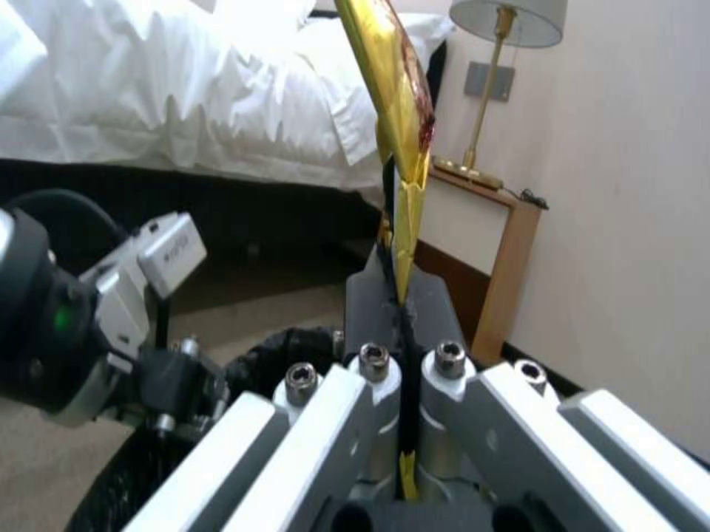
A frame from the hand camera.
Estimate the camera's range to the spot at (161, 123). (in mm) Use a full sentence.

The distance from the camera to the spot at (161, 123) is 623 mm.

What's the camera depth reading for the spot at (503, 326) in mm? Answer in a sentence.

The camera's distance to the spot at (503, 326) comes out to 1201 mm.

Depth check: which is nearer the camera, the spot at (523, 164) or the spot at (136, 43)? Use a full sentence.

For the spot at (523, 164) versus the spot at (136, 43), closer to the camera is the spot at (136, 43).

Need the farther of the spot at (574, 39) and the spot at (158, 154) from the camera. Use a full sentence.

For the spot at (574, 39) versus the spot at (158, 154), the deeper object is the spot at (574, 39).

Does the gap between the lens and the spot at (536, 248) exceed 600 mm?

yes

